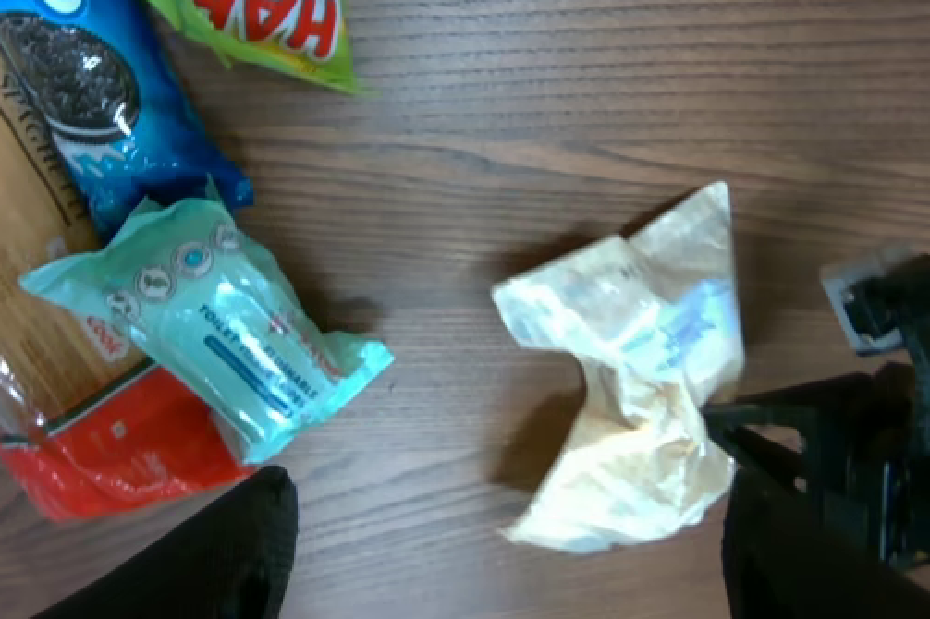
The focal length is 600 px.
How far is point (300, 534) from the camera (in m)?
0.32
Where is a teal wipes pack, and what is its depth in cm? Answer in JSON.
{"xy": [187, 283], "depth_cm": 21.6}
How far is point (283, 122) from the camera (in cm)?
25.2
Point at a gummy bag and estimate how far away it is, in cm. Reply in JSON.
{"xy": [252, 2], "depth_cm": 20.0}
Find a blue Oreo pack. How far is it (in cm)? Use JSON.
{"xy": [54, 0], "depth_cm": 19.2}
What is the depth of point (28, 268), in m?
0.21
